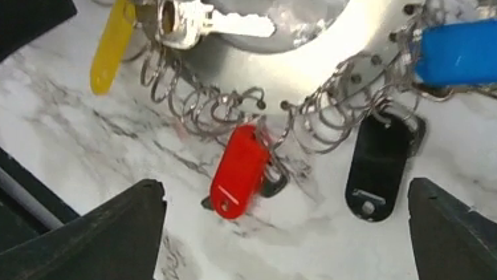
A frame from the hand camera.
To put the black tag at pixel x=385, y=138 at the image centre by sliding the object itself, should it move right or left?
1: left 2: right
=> 1
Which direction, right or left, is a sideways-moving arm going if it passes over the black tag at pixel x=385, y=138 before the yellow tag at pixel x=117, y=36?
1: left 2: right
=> 1
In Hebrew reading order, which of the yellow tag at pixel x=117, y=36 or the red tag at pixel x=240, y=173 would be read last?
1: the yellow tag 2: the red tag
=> 1
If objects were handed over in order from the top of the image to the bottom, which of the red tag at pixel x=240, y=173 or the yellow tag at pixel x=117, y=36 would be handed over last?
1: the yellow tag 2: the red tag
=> 2
